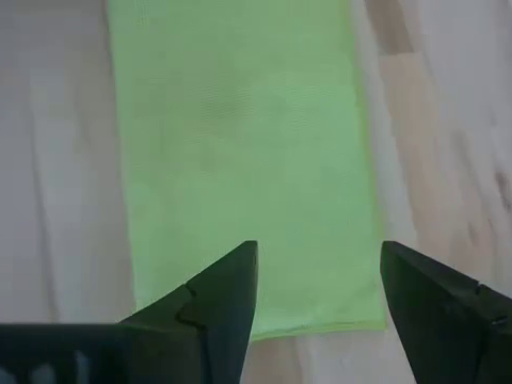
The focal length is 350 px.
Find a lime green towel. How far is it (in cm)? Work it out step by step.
Location: (241, 111)
Opposite edges: (125, 174), (367, 152)
Apparent size = √((367 − 125)² + (174 − 152)²) = 243 px
Actual size ≈ 15.2 cm
Distance = focal length × actual size / apparent size = 350 × 15.2 / 243 = 21.9 cm
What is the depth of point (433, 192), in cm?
24.1
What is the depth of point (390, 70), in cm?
24.6
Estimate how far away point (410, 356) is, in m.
0.09
